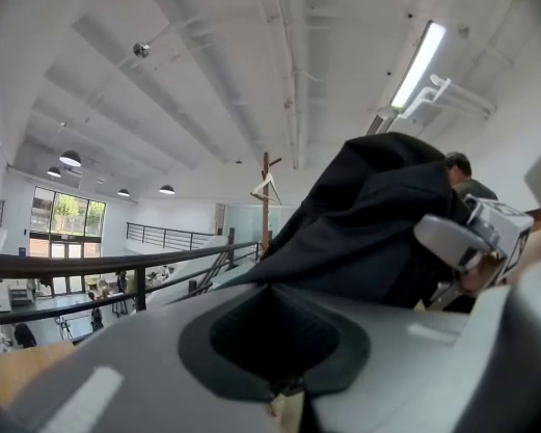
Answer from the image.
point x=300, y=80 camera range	1.81 metres
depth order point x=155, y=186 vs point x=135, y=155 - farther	Point x=155, y=186
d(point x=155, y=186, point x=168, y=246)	2.68 metres
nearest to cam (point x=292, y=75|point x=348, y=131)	Point x=292, y=75
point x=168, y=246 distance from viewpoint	5.68 metres
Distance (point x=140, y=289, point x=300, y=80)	2.95 metres
